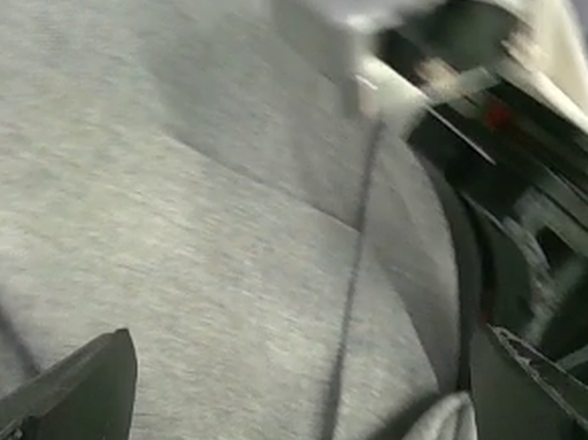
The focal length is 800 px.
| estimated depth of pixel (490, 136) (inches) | 8 |
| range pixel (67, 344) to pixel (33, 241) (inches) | 1 |
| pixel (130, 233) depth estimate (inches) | 9 |
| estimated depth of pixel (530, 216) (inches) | 7 |
